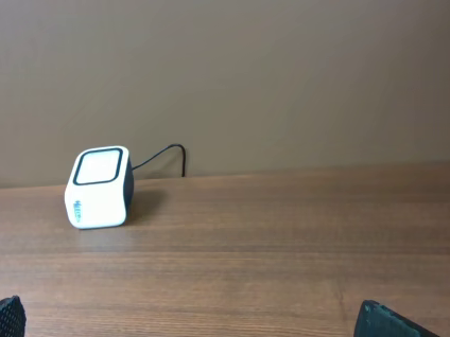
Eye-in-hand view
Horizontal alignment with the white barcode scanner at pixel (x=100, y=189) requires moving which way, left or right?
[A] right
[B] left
[B] left
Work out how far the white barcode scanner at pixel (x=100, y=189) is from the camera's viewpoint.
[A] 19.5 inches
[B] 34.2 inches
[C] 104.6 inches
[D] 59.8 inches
[A] 19.5 inches
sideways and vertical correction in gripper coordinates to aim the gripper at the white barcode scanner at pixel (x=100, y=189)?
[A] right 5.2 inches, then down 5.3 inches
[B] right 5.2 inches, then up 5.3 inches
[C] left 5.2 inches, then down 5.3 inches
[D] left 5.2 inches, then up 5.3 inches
[C] left 5.2 inches, then down 5.3 inches
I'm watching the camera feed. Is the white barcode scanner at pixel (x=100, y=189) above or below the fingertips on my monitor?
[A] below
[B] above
[B] above
